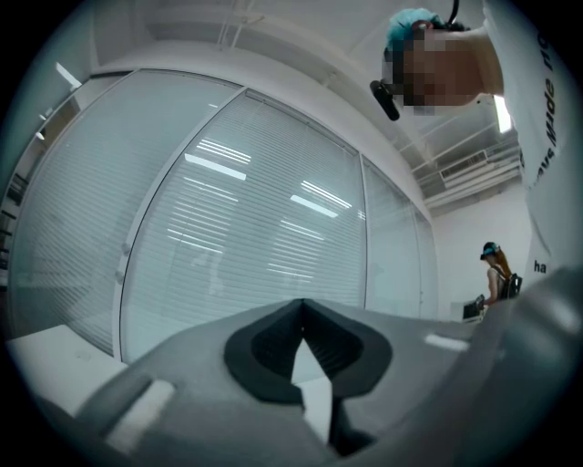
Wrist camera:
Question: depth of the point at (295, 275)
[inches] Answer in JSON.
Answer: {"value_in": 25.4}

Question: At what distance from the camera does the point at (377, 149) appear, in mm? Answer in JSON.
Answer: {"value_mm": 1690}

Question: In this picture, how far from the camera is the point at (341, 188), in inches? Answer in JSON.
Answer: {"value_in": 38.7}

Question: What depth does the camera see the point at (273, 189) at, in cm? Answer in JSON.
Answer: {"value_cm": 71.1}

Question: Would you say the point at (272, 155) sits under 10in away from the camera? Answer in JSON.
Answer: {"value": false}

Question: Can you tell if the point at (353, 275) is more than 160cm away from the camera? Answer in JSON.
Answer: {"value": false}

